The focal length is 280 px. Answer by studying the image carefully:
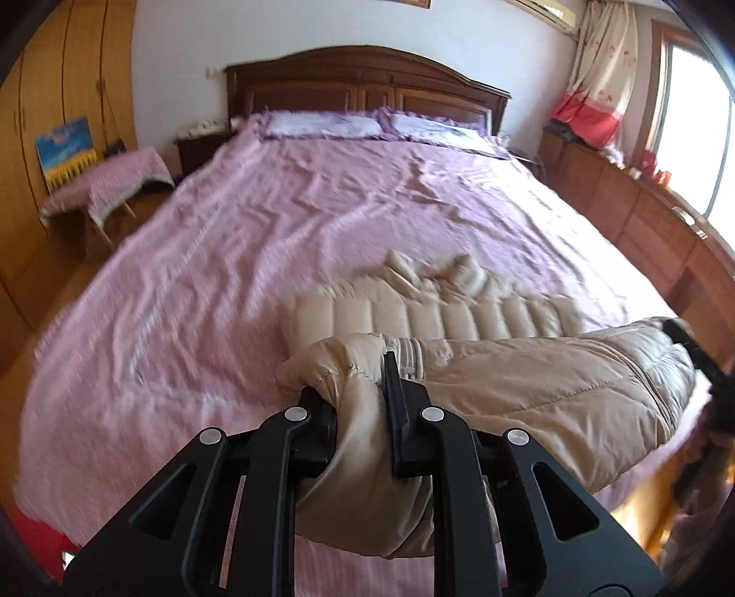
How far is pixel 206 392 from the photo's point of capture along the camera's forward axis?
290mm

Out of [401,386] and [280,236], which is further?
[280,236]

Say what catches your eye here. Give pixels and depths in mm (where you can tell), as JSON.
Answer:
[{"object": "pink bed", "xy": [229, 256], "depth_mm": 505}, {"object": "beige puffer jacket", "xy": [528, 385]}]

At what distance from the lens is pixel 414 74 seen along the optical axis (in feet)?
4.957

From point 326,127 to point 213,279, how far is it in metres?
1.287

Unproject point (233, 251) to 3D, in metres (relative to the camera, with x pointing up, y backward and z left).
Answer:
(0.085, -0.522, 0.266)

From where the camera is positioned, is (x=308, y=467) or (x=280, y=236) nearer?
(x=308, y=467)

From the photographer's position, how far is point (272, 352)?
1.162 ft

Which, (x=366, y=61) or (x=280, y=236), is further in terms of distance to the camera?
(x=366, y=61)

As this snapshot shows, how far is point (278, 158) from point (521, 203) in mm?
984

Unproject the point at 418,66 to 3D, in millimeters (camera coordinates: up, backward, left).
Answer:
(1603, -1469, -383)

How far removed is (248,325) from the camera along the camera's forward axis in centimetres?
38.3

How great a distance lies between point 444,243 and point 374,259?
18.3cm

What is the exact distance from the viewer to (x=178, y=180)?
1.522 metres

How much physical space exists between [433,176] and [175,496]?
3.505 ft

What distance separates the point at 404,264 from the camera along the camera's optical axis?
47.7 cm

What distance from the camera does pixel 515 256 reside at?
0.602 meters

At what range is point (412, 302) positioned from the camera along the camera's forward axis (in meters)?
0.398
